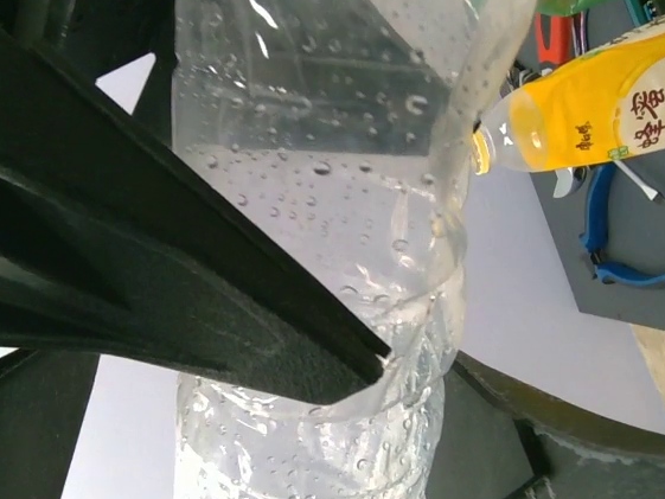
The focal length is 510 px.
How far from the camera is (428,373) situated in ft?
0.319

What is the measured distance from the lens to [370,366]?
0.065 metres

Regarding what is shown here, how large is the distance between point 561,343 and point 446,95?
66.4 centimetres

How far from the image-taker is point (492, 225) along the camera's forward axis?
27.32 inches

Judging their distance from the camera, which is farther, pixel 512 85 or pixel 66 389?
pixel 512 85

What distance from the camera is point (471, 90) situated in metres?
0.079

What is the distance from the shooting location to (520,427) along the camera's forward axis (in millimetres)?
83

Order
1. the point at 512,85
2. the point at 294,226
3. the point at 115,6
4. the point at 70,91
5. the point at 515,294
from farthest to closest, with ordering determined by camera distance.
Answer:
the point at 515,294 → the point at 512,85 → the point at 115,6 → the point at 294,226 → the point at 70,91

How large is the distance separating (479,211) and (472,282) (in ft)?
0.308

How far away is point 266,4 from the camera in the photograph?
0.249 ft

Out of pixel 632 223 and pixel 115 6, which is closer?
pixel 115 6

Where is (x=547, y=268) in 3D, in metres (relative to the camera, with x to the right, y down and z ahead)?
(0.268, 0.024, 0.681)

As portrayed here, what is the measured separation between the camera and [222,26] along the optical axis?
0.079 metres

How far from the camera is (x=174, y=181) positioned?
6.2 centimetres

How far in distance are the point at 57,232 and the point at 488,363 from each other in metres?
0.669

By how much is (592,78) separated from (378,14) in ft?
0.812

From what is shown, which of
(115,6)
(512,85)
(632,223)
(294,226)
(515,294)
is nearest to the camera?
(294,226)

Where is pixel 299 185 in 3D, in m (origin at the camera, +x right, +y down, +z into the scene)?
(-0.005, -0.010, 0.080)

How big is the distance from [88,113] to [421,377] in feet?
0.234

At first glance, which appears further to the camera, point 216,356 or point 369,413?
point 369,413

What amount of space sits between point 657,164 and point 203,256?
45.7 cm

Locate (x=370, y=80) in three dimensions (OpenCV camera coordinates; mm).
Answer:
(5, -25, 76)

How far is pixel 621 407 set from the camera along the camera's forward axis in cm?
65.4
